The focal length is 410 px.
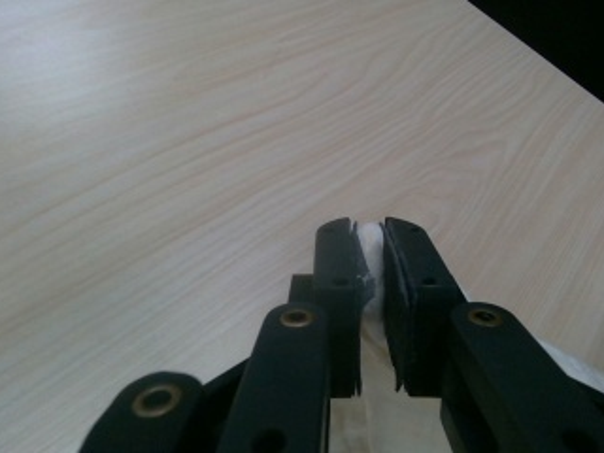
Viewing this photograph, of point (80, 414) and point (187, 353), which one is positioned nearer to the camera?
point (80, 414)

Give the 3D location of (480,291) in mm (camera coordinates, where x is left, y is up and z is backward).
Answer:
(-111, -41, -249)

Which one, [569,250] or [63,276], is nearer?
[63,276]

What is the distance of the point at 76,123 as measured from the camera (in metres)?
0.242

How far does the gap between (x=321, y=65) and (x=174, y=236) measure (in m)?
0.196

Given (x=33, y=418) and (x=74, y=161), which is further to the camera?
(x=74, y=161)

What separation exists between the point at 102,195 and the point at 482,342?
0.211 m

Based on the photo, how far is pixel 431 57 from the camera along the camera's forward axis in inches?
15.13

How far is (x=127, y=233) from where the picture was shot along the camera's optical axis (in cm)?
21.4

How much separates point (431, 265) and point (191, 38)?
0.961 feet

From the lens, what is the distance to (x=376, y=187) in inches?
10.81

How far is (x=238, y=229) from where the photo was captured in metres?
0.231

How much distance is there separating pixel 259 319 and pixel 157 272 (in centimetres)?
5.5

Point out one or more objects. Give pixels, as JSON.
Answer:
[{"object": "cloth", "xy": [372, 248]}]

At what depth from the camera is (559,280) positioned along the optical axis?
270mm

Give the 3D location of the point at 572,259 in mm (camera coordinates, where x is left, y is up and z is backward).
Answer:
(-197, -24, -285)

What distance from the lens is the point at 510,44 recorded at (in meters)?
0.446

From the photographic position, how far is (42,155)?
0.741 ft
